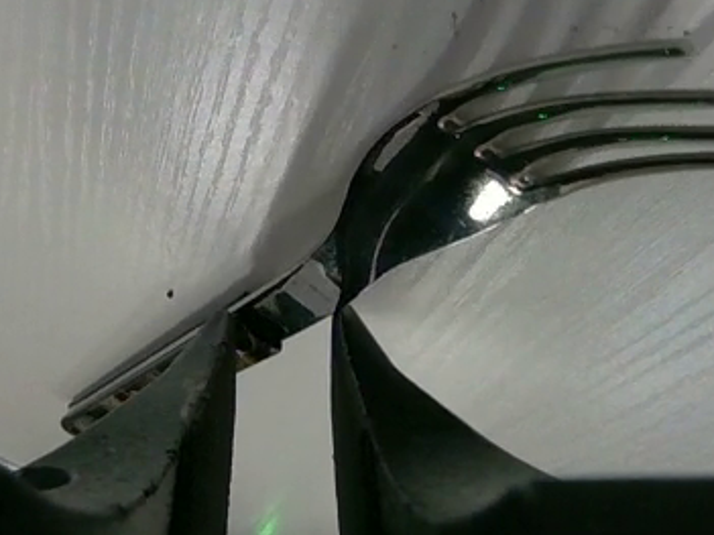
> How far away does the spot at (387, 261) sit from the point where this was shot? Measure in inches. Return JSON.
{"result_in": 5.3}
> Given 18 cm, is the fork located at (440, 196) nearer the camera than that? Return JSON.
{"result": true}
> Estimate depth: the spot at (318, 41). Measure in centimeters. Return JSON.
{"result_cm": 10.6}
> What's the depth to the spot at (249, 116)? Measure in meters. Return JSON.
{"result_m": 0.120}
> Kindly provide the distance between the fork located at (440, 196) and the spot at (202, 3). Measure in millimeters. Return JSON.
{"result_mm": 45}
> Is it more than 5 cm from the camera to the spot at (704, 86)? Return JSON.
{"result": true}
